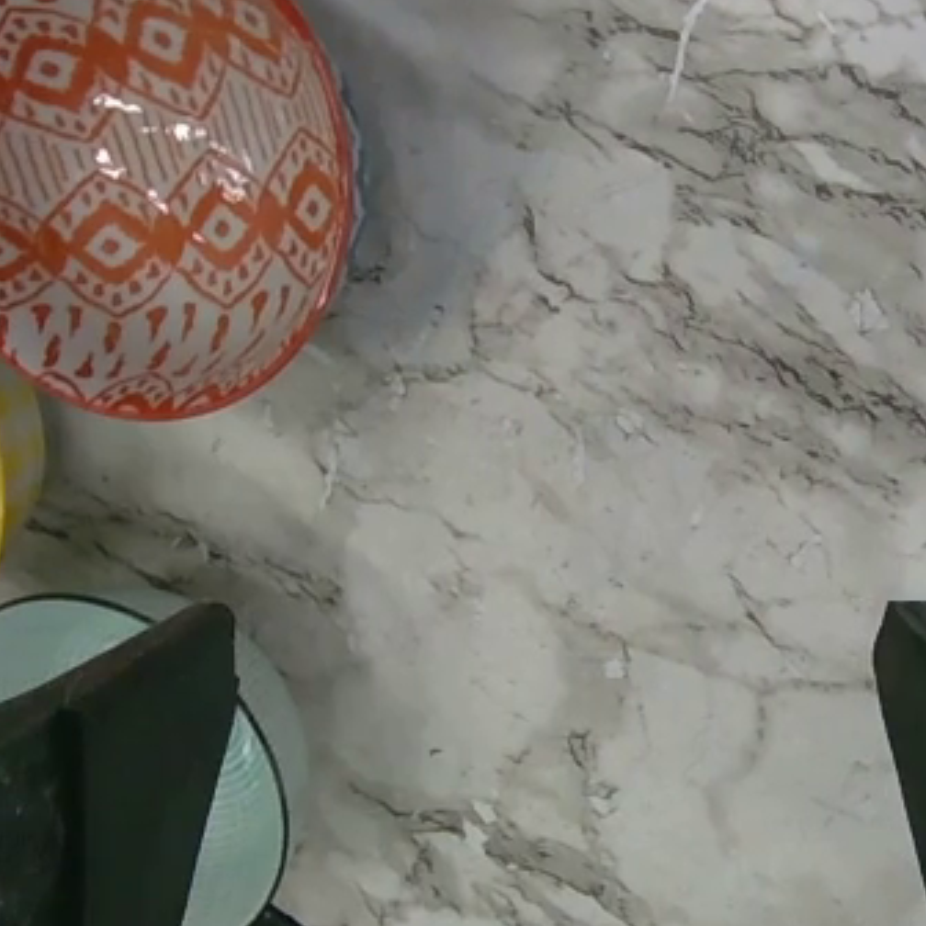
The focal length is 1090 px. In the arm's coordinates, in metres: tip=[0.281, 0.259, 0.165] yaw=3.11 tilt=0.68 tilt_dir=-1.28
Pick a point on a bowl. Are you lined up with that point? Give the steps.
Bowl: pixel (133, 141)
Spot straight below the gripper: (707, 425)
Offset right in the image ≈ -0.155 m
Offset up in the image ≈ 0.074 m
Image right, in the arm's axes = (cos(yaw), sin(yaw)) = (cos(3.11), sin(3.11)) = (-1.000, 0.032)
Image up, in the arm's axes = (-sin(yaw), cos(yaw)) = (-0.032, -1.000)
Move = offset right × image right + offset up × image up = -0.155 × (-1.000, 0.032) + 0.074 × (-0.032, -1.000) = (0.153, -0.079) m
Target = tip + move = (0.281, 0.259) + (0.153, -0.079) = (0.434, 0.180) m
Distance to move = √(0.153² + (-0.079)²) = 0.172 m
Lined up (within 0.02 m)? 0.172 ≥ 0.02, so no
